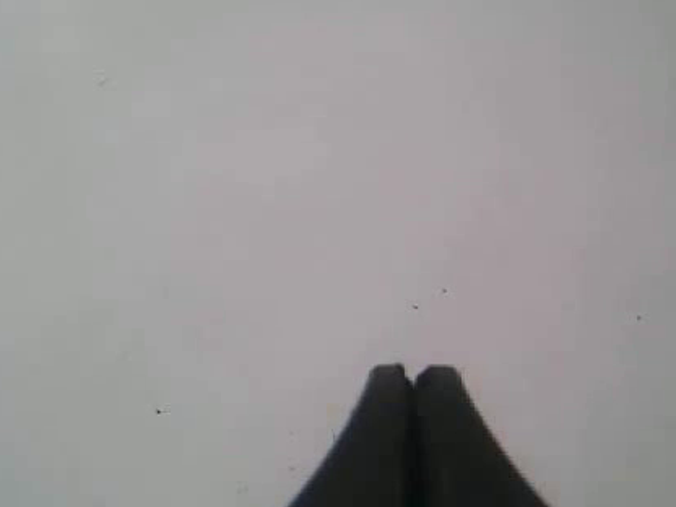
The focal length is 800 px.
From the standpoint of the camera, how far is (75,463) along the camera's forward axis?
0.924 feet

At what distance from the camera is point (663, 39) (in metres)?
0.486

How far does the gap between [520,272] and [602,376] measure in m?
0.061

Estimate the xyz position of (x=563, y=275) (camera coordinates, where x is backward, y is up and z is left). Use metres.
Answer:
(-0.337, -0.010, -0.096)

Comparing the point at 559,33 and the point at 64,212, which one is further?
the point at 559,33

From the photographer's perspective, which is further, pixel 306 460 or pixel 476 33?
pixel 476 33

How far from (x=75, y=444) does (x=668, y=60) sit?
15.15 inches

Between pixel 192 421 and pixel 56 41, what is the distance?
0.318 metres

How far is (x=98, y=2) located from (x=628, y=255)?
15.64 inches

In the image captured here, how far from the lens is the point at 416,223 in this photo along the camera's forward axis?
0.366 meters

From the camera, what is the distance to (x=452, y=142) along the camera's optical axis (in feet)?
1.359

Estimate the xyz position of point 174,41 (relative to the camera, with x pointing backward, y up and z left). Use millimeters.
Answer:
(-508, 134, 102)

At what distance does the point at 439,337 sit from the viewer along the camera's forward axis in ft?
1.030

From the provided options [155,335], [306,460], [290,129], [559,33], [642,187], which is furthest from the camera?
[559,33]

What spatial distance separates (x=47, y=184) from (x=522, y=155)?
235mm

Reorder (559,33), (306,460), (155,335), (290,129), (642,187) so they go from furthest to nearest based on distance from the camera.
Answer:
(559,33) → (290,129) → (642,187) → (155,335) → (306,460)

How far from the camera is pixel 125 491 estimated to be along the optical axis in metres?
0.272

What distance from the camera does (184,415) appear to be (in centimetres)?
29.3

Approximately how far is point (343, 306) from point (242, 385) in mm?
53

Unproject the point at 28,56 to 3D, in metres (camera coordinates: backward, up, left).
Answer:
(-0.499, 0.120, 0.186)

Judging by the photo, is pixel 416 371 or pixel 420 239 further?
pixel 420 239

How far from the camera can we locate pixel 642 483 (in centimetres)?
26.3

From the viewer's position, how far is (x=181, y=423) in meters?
0.291
